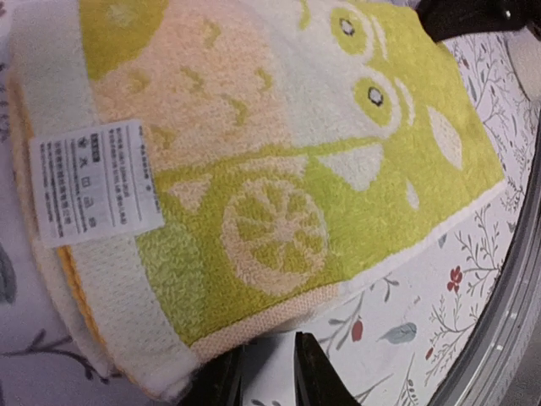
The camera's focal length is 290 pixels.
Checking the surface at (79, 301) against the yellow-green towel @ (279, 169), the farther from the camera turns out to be the yellow-green towel @ (279, 169).
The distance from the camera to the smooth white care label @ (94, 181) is 7.5 cm.
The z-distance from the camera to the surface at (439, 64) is 14.8 cm.
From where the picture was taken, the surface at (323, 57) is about 11.2 cm away.
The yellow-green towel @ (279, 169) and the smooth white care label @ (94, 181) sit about 6.0 cm from each other.
